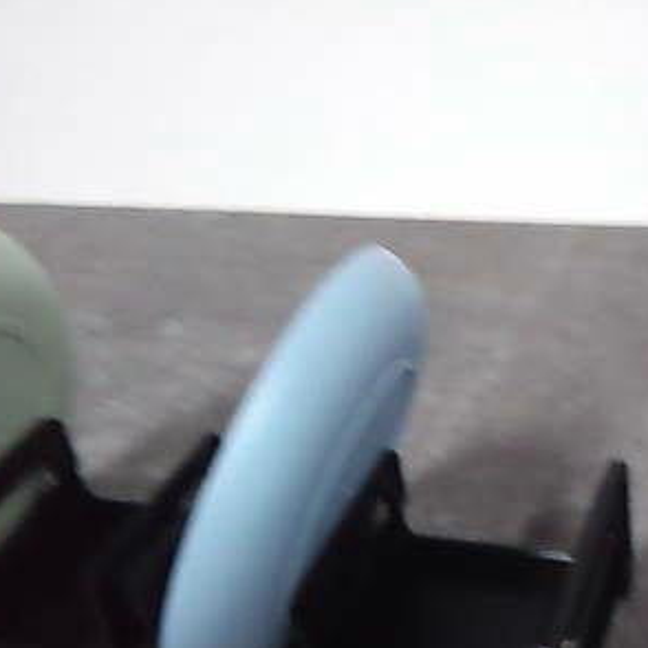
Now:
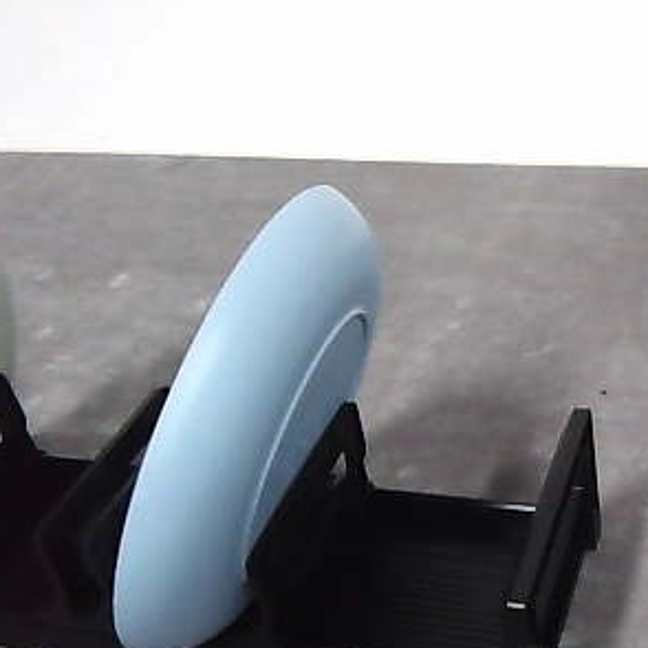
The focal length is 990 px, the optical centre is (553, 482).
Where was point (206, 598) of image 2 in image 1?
[248, 637]
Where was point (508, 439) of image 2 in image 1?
[543, 489]
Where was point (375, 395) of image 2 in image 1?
[415, 444]
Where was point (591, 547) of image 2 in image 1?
[625, 596]
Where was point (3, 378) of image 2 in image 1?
[56, 422]
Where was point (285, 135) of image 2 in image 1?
[333, 193]
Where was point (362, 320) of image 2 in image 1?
[407, 371]
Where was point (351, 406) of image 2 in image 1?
[391, 454]
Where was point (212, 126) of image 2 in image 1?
[263, 184]
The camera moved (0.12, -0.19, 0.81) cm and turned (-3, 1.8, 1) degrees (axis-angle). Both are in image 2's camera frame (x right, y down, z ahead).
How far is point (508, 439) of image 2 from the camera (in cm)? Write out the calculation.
Same point in image 1: (543, 489)
Lens distortion: small
Corrected for the turn = (543, 489) rotated by (3, -1.8, -1) degrees = (512, 438)
Parallax in x = 512 - 508 = 4 px, too small to triangulate
Estimated depth ≈ 54.1 cm
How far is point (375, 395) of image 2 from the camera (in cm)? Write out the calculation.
Same point in image 1: (415, 444)
Lens distortion: small
Corrected for the turn = (415, 444) rotated by (3, -1.8, -1) degrees = (382, 394)
Parallax in x = 382 - 375 = 7 px, too small to triangulate
Estimated depth ≈ 58.0 cm
